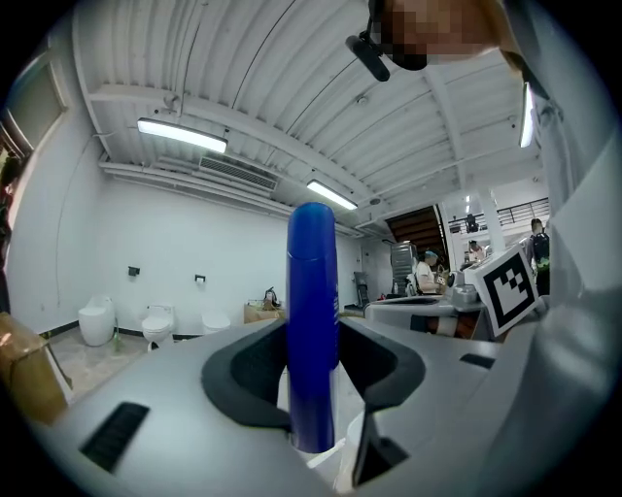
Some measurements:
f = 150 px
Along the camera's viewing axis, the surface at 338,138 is 1.6 meters out.
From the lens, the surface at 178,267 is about 1.8 meters away.
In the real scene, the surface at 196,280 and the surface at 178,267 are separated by 0.4 meters, point to point.
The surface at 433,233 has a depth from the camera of 3.1 meters.
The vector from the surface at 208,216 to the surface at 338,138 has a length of 2.4 meters.
